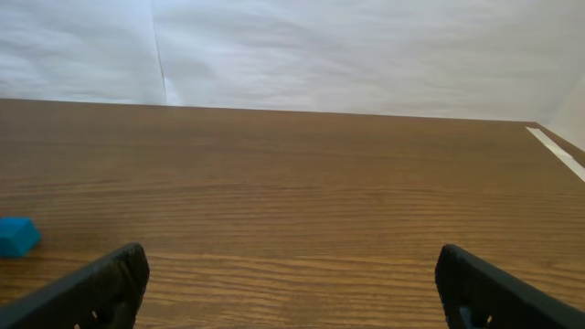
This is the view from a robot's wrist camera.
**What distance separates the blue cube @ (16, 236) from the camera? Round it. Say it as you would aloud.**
twenty-nine centimetres

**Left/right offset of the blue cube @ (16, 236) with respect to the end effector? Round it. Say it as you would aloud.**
twenty-seven centimetres to the left

